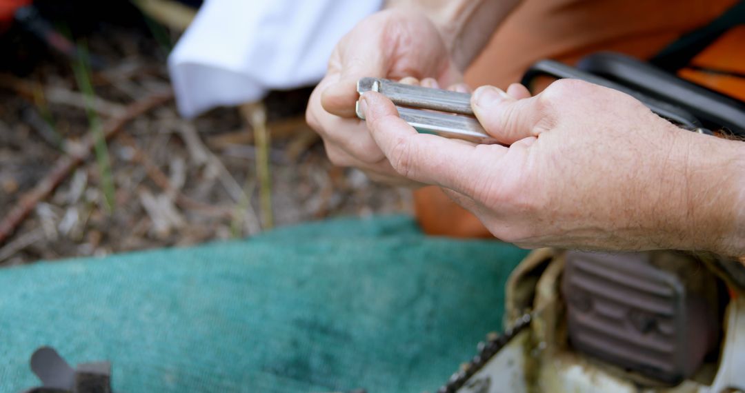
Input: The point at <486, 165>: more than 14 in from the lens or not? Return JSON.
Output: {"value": true}
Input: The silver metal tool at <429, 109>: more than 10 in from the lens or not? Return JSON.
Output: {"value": true}
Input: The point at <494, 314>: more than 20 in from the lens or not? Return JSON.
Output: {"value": true}
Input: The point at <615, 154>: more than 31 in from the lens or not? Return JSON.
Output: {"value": false}
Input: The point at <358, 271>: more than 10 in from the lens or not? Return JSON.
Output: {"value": true}
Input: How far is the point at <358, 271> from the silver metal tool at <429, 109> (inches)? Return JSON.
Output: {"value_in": 9.7}
